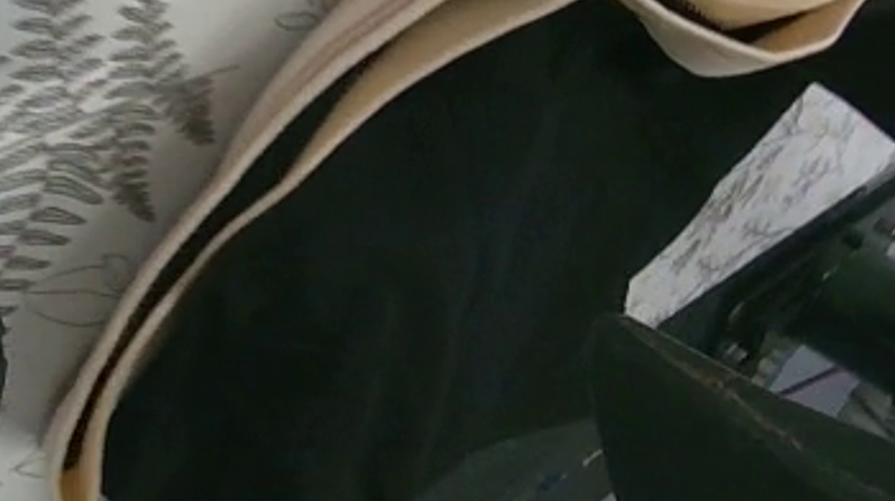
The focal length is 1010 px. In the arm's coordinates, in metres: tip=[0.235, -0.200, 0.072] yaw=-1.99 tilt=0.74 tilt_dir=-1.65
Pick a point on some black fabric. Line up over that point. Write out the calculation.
Black fabric: pixel (392, 325)
Where the gripper would land: (97, 174)
Offset right in the image ≈ 0.030 m
Offset up in the image ≈ -0.024 m
Image right, in the arm's axes = (cos(yaw), sin(yaw)) = (cos(-1.99), sin(-1.99)) = (-0.407, -0.913)
Image up, in the arm's axes = (-sin(yaw), cos(yaw)) = (0.913, -0.407)
Move = offset right · image right + offset up · image up = 0.030 · (-0.407, -0.913) + (-0.024) · (0.913, -0.407) = (-0.034, -0.018) m
Goal = tip + move = (0.235, -0.200) + (-0.034, -0.018) = (0.201, -0.218) m
Length of the move = √((-0.034)² + (-0.018)²) = 0.038 m
Lined up already (within 0.02 m)? 0.038 ≥ 0.02, so no
